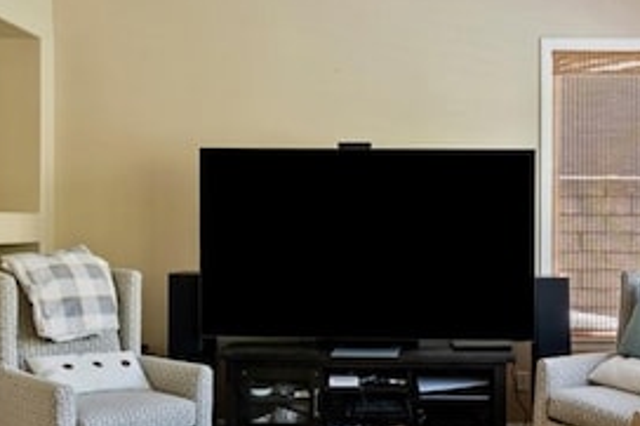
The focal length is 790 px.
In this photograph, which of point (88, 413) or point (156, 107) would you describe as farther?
point (156, 107)

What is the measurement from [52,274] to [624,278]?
2819mm

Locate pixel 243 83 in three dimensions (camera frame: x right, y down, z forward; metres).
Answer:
(-0.43, -0.74, 4.56)

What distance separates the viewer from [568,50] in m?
4.34

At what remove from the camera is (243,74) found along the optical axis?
15.0ft

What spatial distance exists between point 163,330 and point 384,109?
70.4 inches

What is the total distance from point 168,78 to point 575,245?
98.8 inches

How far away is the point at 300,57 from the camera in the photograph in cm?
453

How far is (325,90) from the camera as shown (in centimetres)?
451

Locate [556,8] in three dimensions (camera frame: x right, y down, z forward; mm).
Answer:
(1341, -1159, 4344)

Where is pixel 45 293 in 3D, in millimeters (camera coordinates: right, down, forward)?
(-1256, 366, 3820)

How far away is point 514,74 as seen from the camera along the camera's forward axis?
4378 mm

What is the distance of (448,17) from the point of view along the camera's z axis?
442 centimetres

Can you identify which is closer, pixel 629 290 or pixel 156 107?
pixel 629 290

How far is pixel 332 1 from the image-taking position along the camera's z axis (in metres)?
4.50

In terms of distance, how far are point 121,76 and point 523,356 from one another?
2.79m

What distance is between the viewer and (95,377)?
12.5 ft

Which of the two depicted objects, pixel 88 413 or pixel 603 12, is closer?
pixel 88 413

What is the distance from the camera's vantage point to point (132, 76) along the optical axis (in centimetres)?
465

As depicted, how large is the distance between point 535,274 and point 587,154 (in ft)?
2.65

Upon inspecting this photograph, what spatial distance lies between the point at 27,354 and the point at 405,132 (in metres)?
2.23
